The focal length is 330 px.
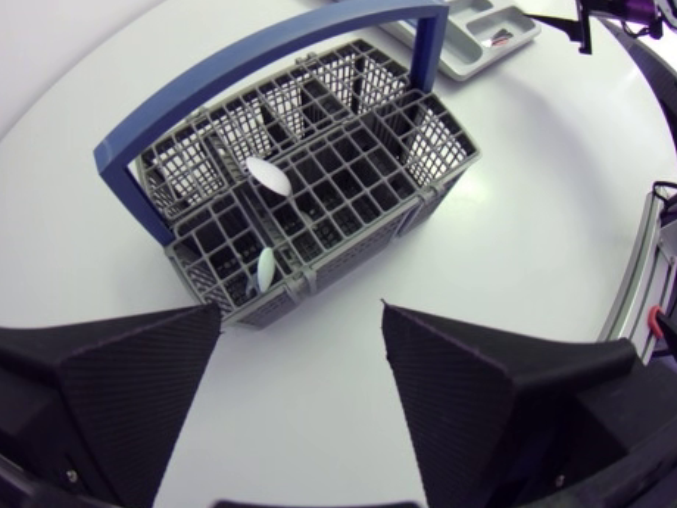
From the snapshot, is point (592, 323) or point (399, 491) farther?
point (592, 323)

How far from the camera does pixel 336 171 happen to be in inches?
8.16

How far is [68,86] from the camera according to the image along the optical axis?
14.82 inches

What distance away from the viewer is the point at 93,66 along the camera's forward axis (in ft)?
1.270

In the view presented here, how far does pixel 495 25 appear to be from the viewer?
42.3cm

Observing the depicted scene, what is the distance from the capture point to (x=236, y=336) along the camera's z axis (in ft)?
0.968

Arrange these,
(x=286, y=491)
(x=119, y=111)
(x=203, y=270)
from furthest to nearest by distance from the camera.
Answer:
(x=119, y=111) > (x=286, y=491) > (x=203, y=270)

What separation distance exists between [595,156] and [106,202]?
2.174 ft

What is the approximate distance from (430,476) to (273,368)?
0.240 m

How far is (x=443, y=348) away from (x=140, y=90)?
49.4 cm

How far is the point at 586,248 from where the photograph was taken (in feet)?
1.088

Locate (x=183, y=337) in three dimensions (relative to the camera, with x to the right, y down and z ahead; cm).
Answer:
(-4.1, 2.3, 8.1)

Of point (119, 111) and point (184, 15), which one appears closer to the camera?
point (119, 111)

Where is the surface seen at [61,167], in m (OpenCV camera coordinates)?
(-0.387, -0.113, 0.335)

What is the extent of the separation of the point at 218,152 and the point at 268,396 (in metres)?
0.214

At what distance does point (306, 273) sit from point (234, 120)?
13.1 centimetres

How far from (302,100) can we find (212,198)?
109 millimetres

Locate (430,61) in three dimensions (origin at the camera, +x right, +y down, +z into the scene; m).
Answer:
(0.065, -0.129, 0.193)

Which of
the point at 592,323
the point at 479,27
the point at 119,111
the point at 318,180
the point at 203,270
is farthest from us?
the point at 479,27

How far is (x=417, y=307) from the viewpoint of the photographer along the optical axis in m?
0.309

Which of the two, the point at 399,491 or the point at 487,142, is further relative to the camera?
the point at 487,142

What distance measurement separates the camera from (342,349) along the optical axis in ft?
0.972

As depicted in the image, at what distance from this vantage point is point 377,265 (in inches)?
12.52
